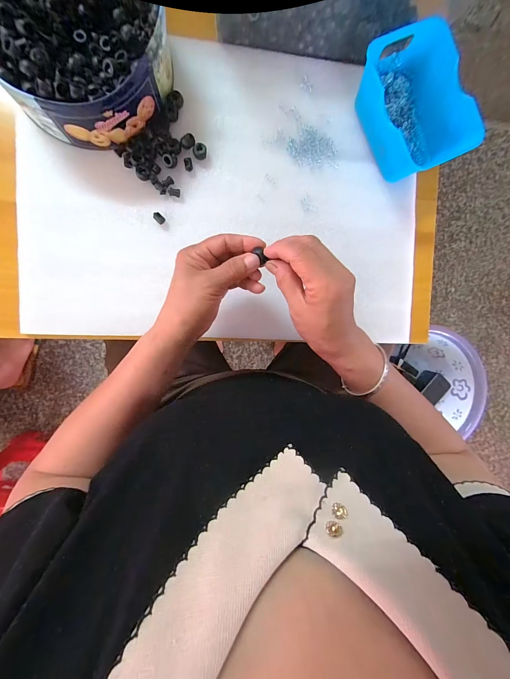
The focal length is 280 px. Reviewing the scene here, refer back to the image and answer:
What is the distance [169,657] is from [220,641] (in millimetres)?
21

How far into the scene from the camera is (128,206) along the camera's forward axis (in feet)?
1.132

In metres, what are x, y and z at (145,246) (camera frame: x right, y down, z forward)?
(-0.141, -0.121, 0.356)

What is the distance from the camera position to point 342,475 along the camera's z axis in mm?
191

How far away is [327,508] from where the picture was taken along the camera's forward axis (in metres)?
0.171

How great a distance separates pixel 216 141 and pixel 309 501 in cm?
40.8

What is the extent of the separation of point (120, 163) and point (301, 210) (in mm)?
230

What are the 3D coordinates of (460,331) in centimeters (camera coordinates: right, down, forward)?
(71.3, -3.1, 96.3)

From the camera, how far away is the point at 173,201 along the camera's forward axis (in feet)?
1.164

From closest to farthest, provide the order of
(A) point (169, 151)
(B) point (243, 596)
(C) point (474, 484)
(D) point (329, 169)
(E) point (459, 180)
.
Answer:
(B) point (243, 596) < (C) point (474, 484) < (A) point (169, 151) < (D) point (329, 169) < (E) point (459, 180)

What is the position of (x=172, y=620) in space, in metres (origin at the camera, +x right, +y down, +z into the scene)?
(-0.038, 0.129, 0.127)

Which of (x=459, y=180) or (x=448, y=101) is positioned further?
(x=459, y=180)

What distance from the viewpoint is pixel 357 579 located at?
0.144 m

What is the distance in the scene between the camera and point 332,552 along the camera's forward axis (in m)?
0.153

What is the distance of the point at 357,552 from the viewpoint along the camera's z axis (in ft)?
0.505

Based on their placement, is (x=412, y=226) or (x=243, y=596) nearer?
(x=243, y=596)

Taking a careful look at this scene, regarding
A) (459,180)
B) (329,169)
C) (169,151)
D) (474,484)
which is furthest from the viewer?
(459,180)

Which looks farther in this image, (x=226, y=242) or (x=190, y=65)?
(x=190, y=65)

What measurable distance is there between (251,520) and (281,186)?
37.5 cm

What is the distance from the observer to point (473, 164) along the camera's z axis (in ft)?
3.046

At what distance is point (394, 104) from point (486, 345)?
36.65 inches

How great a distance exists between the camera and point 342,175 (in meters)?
0.378

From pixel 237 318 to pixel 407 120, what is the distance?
1.154ft
